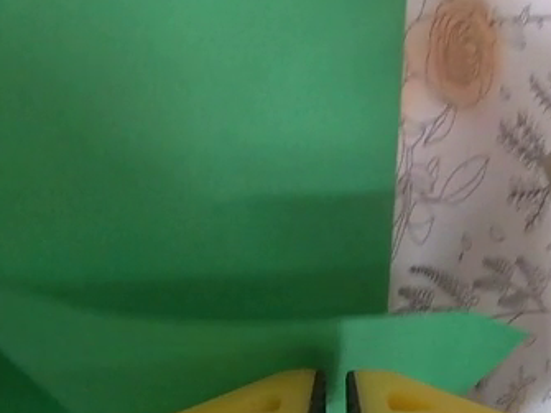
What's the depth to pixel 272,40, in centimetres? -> Close to 11.2 centimetres.
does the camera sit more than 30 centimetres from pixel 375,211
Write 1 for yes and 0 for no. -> 0
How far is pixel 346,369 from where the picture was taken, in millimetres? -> The depth is 97 millimetres.
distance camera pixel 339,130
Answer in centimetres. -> Somewhere near 12.3 centimetres.
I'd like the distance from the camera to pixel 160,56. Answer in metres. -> Somewhere near 0.100 metres.
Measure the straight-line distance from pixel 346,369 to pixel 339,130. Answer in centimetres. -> Straight line: 4.7 centimetres.
